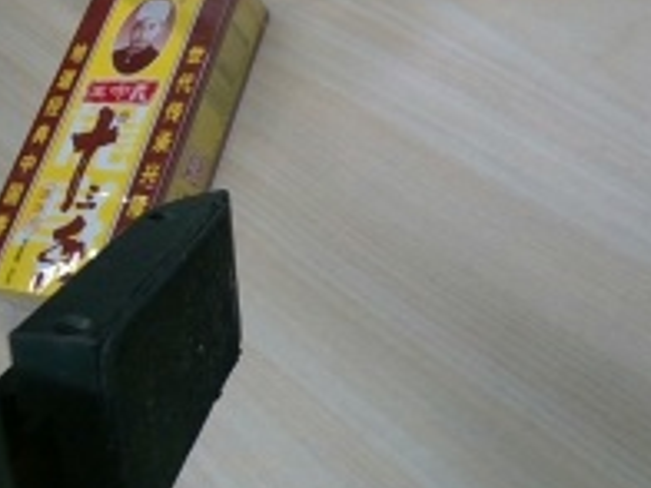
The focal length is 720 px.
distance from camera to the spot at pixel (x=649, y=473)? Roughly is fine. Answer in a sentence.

Seen from the camera, the spot at pixel (x=649, y=473) lies at a depth of 17 centimetres.

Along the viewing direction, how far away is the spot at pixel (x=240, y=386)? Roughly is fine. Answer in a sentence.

From where the picture was taken, the spot at pixel (x=240, y=386) is about 22 centimetres away.

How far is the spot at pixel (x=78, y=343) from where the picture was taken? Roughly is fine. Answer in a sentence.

In camera coordinates, the spot at pixel (x=78, y=343) has a depth of 7 centimetres.

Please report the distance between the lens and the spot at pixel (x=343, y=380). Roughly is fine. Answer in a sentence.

Along the camera's viewing axis, the spot at pixel (x=343, y=380) is 21 centimetres out.

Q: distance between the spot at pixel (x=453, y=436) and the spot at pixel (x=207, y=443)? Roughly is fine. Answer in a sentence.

The Euclidean distance from the spot at pixel (x=453, y=436) to the spot at pixel (x=207, y=443) measures 7 centimetres.

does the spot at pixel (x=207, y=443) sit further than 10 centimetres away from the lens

yep

